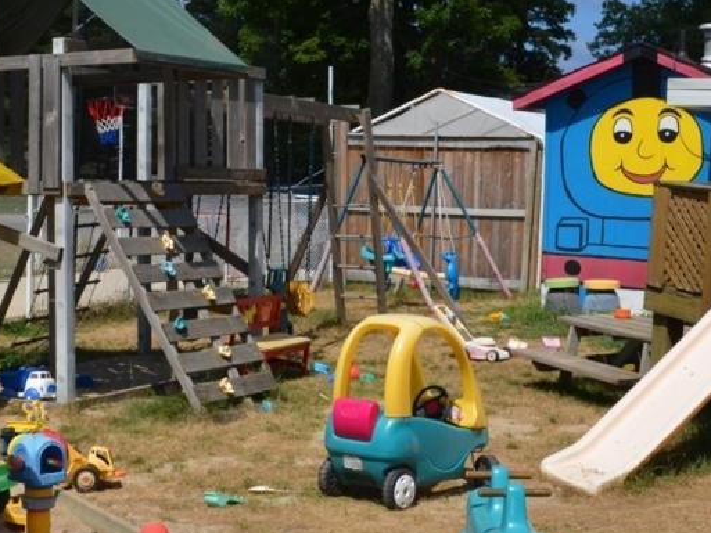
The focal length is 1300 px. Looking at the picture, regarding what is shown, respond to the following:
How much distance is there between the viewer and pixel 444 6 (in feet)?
134

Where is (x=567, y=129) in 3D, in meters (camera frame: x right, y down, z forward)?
(2.91, -1.88, 17.76)

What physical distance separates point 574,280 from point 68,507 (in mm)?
10209

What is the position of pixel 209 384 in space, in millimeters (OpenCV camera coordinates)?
(-1169, 940, 10632)

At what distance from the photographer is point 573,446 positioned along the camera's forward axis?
878cm

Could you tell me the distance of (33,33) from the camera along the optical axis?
39.5 feet

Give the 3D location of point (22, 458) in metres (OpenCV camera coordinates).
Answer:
(-1.61, 0.93, 6.44)

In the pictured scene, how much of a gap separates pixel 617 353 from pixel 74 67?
5536mm

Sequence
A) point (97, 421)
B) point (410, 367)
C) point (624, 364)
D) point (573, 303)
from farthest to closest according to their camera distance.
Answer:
point (573, 303), point (624, 364), point (97, 421), point (410, 367)

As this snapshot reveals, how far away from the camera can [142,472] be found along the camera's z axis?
870 centimetres

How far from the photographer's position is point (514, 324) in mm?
15476

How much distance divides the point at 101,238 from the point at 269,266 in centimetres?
573

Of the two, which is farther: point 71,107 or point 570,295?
point 570,295

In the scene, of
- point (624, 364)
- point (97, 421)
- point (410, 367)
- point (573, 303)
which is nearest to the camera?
point (410, 367)

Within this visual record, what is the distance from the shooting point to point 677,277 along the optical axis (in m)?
10.3

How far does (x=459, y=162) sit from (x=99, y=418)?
1037cm

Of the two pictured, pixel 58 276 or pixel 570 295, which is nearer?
pixel 58 276

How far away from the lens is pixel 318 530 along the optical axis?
746 centimetres

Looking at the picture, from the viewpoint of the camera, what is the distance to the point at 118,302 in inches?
639

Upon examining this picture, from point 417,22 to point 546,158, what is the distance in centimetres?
2438

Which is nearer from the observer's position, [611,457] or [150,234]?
[611,457]

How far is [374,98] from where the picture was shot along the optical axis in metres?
26.4

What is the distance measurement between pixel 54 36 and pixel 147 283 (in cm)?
289
